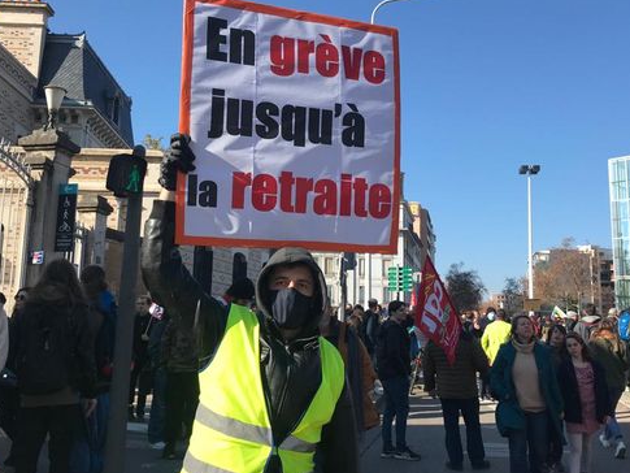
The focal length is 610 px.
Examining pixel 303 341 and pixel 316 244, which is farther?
pixel 316 244

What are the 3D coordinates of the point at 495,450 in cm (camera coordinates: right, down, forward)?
(243, 287, 830)

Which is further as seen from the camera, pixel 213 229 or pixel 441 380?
pixel 441 380

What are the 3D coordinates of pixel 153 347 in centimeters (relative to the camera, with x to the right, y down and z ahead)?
(-197, 136, 753)

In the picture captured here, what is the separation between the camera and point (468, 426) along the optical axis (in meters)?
7.23

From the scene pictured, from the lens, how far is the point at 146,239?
2.27 m

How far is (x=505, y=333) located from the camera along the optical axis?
10.1m

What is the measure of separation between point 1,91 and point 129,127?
10.8 m

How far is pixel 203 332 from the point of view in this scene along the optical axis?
2215mm

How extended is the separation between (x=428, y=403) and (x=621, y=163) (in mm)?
68334

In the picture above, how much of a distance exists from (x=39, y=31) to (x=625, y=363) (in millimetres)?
29658

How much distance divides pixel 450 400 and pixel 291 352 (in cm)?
540

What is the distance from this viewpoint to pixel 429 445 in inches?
336

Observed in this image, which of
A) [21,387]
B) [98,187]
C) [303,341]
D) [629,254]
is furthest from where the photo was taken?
[629,254]

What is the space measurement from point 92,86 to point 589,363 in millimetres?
29087

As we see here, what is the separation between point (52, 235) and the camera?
35.2ft

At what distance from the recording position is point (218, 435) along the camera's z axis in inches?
80.4

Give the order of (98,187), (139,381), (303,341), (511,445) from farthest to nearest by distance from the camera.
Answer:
(98,187) > (139,381) > (511,445) > (303,341)

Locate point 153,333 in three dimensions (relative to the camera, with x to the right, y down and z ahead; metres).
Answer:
(-1.97, 1.18, 7.50)

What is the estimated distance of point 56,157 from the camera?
10.8 metres

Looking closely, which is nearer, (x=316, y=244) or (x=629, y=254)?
(x=316, y=244)

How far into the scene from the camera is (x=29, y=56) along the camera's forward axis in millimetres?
29262

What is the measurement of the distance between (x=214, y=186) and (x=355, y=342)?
3.39m
